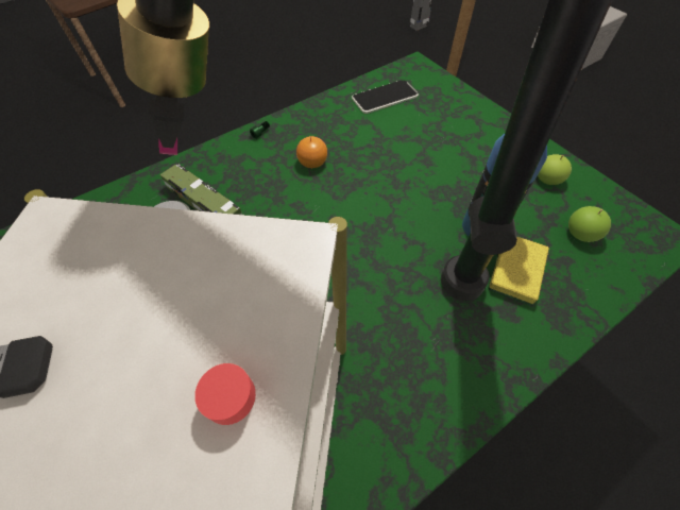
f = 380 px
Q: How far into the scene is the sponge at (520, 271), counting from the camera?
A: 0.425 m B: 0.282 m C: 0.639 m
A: C: 0.639 m
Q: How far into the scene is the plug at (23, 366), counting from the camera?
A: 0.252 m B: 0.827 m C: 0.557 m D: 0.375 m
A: A: 0.252 m
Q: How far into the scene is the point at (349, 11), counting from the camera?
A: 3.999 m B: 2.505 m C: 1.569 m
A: B: 2.505 m
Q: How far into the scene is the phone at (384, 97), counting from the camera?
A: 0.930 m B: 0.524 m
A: A: 0.930 m
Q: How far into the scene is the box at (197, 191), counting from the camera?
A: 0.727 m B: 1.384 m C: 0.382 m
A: A: 0.727 m
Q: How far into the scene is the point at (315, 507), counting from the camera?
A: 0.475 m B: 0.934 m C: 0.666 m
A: A: 0.475 m
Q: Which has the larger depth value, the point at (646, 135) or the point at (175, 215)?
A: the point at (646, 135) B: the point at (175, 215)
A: A: the point at (646, 135)
